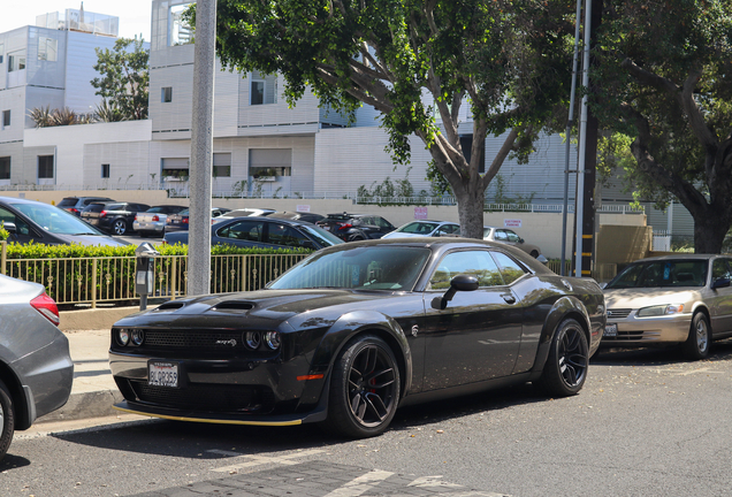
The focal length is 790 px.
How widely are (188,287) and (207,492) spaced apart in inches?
185

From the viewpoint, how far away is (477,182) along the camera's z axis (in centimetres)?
1720

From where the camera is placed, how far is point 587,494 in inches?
180

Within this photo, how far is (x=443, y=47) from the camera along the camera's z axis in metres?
15.5

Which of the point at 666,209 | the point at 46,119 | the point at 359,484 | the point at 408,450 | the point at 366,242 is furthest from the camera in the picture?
the point at 46,119

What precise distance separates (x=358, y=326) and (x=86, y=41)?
66.8m

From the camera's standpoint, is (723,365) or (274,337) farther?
(723,365)

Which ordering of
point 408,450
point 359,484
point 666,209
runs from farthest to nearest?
point 666,209 > point 408,450 > point 359,484

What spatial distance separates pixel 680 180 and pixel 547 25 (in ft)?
19.1

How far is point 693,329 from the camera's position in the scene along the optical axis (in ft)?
35.6

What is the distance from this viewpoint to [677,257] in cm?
1248

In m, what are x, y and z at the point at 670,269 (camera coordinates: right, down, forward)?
(4.72, 0.33, 12.29)

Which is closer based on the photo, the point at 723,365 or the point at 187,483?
the point at 187,483

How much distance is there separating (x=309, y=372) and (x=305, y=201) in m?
36.9

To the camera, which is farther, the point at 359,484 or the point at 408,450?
the point at 408,450

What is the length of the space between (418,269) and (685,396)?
334 centimetres

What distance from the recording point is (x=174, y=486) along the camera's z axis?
15.3ft

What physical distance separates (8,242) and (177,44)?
40.6 meters

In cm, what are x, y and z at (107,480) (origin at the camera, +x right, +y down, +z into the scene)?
(-156, 140, 479)

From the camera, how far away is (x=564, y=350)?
7.81 meters

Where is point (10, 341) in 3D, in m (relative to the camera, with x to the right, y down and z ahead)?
(-2.24, 0.58, 4.99)

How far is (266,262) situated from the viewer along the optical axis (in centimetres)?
1348

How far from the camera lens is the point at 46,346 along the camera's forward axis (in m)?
5.23
